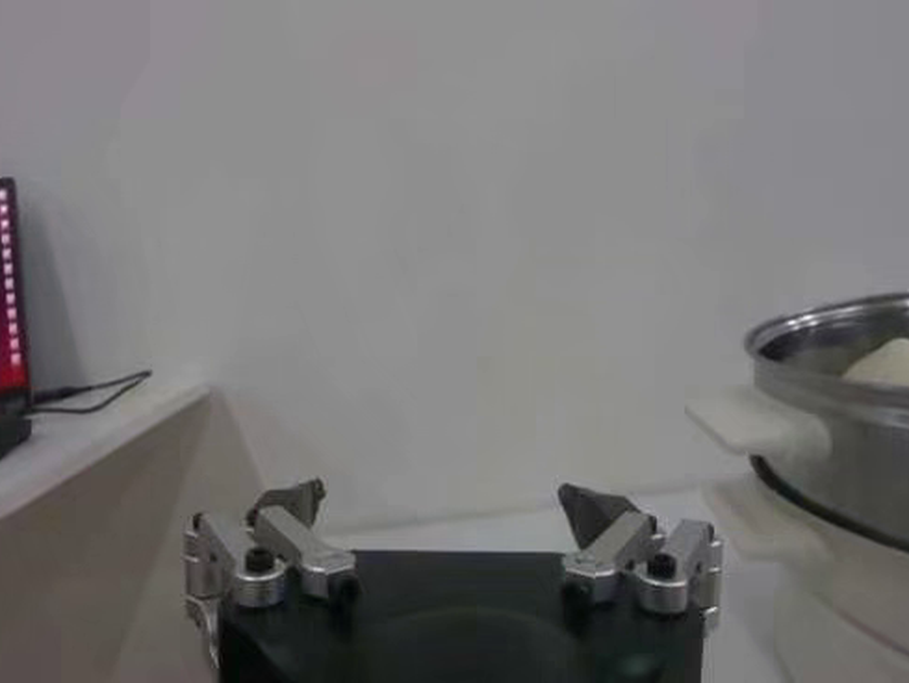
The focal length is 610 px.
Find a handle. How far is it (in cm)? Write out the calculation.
Position in the image: (754, 425)
Endpoints: (688, 415), (826, 427)
Size in pixels = sqrt((826 - 688)^2 + (427 - 415)^2) = 139 px
Actual size: about 6.8 cm
Distance = focal length * actual size / size in pixels = 610 * 6.8 / 139 = 29.8 cm
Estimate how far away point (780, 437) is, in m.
0.278
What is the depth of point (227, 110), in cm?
64.7
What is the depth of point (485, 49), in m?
0.602
